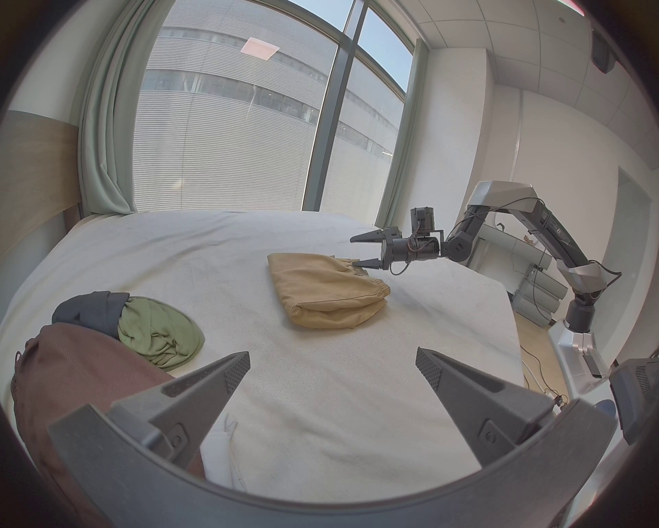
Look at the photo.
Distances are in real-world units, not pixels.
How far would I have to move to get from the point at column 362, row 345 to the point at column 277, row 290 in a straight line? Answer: Roughly 18.5 centimetres
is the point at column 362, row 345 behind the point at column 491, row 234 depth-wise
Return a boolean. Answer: False
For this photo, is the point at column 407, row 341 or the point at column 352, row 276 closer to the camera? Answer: The point at column 407, row 341
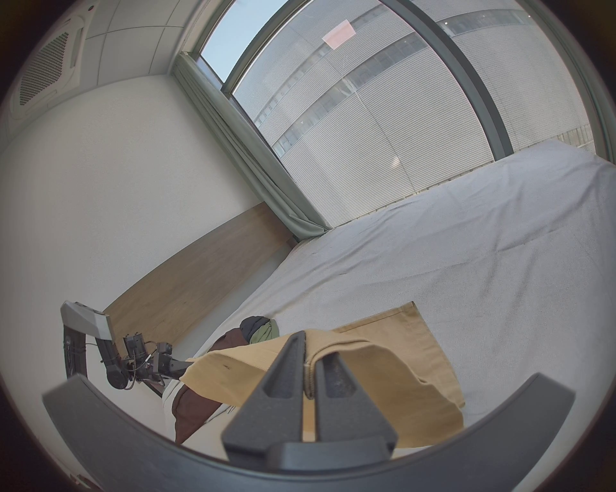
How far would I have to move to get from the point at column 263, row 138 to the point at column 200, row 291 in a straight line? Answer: Roughly 125.4 centimetres
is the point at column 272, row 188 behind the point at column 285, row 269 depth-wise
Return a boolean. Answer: True
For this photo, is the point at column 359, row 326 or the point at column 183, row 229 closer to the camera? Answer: The point at column 359, row 326
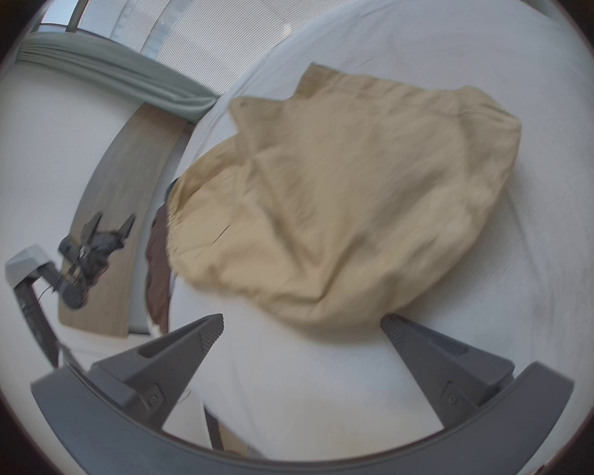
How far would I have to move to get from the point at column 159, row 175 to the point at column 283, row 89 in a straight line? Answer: Roughly 103.2 centimetres
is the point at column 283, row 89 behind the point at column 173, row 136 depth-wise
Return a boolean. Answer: False
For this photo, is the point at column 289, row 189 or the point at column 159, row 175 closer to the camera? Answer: The point at column 289, row 189
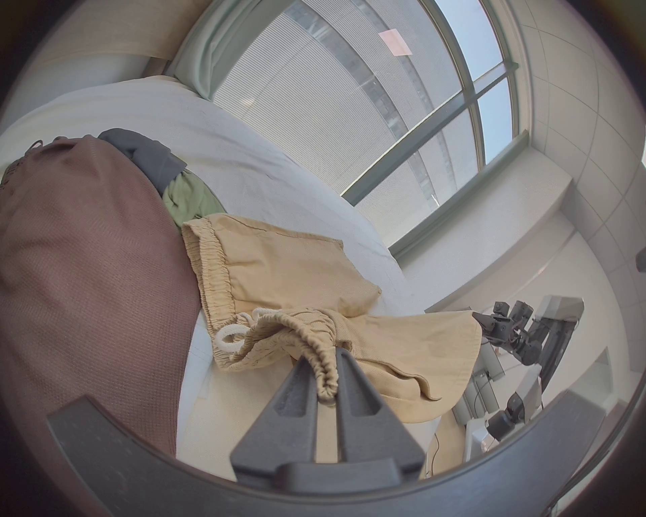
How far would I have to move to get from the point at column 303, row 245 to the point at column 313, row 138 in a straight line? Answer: Roughly 111.1 centimetres
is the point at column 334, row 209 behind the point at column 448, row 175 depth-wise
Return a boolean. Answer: False
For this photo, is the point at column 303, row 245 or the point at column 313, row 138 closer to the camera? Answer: The point at column 303, row 245
